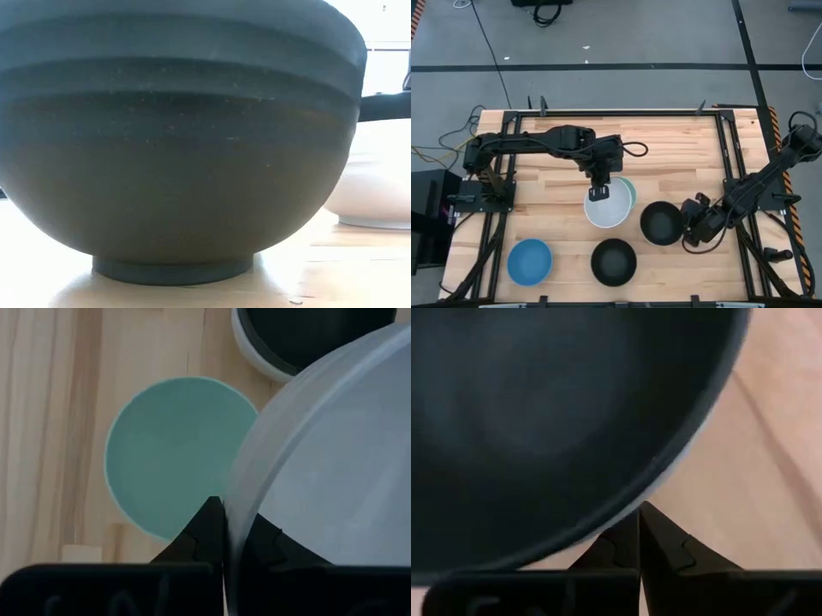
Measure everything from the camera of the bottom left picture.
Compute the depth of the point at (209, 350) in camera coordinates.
roughly 12.9 inches
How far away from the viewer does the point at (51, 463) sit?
roughly 11.6 inches
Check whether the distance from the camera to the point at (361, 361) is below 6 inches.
yes
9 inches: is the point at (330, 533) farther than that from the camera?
no
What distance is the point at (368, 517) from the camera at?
roughly 5.5 inches
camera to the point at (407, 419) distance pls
roughly 4.8 inches
